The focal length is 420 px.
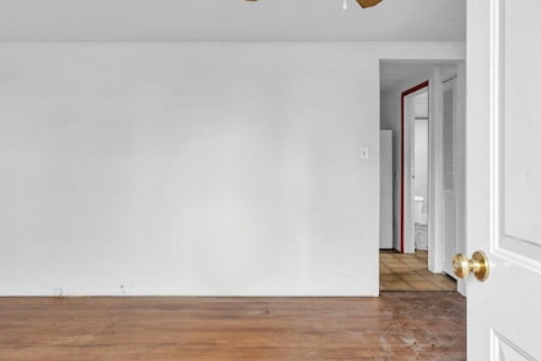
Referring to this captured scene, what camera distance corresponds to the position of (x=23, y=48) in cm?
388

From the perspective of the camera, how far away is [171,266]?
156 inches

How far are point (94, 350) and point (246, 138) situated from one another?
6.77ft

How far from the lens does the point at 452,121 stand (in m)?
4.35

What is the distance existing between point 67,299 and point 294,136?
99.5 inches

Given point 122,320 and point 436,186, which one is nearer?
point 122,320

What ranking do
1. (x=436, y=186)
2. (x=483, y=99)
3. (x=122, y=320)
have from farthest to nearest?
(x=436, y=186) → (x=122, y=320) → (x=483, y=99)

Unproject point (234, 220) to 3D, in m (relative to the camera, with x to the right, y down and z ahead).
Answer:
(-0.33, 0.36, 3.94)

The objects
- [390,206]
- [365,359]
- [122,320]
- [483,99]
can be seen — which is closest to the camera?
[483,99]

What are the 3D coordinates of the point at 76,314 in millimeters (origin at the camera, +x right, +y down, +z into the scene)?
(-1583, 1084, 3524)

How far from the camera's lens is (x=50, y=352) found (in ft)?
9.28

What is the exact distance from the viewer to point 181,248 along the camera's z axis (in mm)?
3961

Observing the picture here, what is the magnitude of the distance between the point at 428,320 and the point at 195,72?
115 inches

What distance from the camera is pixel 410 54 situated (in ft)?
12.7

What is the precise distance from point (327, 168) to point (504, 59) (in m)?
3.06

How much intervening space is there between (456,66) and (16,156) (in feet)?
14.3

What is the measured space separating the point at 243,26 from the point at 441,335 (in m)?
2.80

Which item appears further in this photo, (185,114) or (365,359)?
(185,114)

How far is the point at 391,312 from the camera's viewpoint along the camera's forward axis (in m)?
3.56

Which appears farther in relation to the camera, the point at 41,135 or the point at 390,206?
the point at 390,206

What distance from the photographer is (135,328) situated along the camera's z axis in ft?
10.6

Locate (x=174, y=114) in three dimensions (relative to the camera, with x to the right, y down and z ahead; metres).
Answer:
(-0.90, -0.62, 3.92)

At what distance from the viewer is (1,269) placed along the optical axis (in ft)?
13.0
